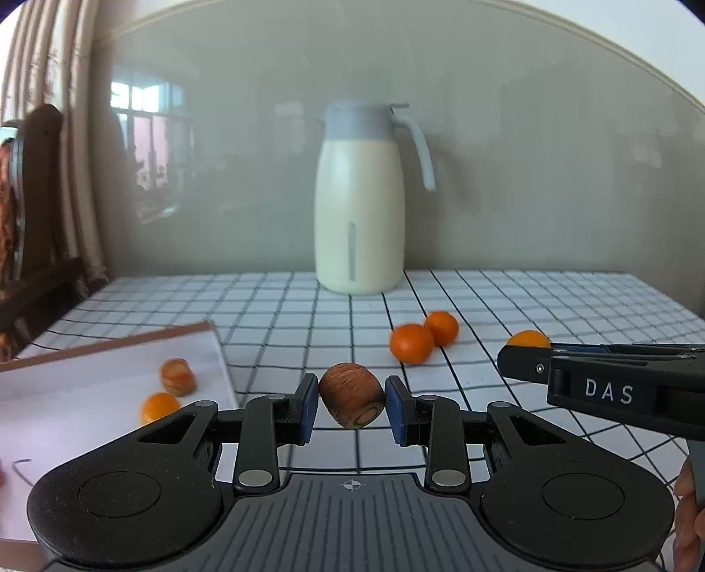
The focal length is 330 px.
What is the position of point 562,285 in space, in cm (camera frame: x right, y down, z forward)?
(37.5, -3.2, 50.0)

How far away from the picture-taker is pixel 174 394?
0.250m

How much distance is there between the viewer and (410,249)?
0.578 meters

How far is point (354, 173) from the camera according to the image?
401 millimetres

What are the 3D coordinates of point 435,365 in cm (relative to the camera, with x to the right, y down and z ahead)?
(8.0, 6.0, 31.0)

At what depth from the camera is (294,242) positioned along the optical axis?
570 mm

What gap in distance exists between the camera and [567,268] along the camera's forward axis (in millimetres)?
602

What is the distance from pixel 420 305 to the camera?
1.439 ft

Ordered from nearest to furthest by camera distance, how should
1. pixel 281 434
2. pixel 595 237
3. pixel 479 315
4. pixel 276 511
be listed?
pixel 276 511 < pixel 281 434 < pixel 479 315 < pixel 595 237

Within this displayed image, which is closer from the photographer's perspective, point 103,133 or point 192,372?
point 192,372

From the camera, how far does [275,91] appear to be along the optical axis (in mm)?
466

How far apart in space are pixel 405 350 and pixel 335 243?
0.654 ft

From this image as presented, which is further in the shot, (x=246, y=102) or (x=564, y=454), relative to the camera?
(x=246, y=102)

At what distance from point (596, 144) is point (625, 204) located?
168mm

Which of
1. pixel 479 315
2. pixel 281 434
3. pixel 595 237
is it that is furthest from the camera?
pixel 595 237

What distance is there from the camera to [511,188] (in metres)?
0.537

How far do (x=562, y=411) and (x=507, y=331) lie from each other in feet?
0.478

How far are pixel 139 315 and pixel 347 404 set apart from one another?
408 mm

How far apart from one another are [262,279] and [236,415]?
45.6cm

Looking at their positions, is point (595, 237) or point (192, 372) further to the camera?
point (595, 237)

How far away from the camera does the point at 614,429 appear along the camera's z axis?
201 mm

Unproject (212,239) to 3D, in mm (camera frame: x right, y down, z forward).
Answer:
(-260, -120, 563)

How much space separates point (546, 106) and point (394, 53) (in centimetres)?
30.7
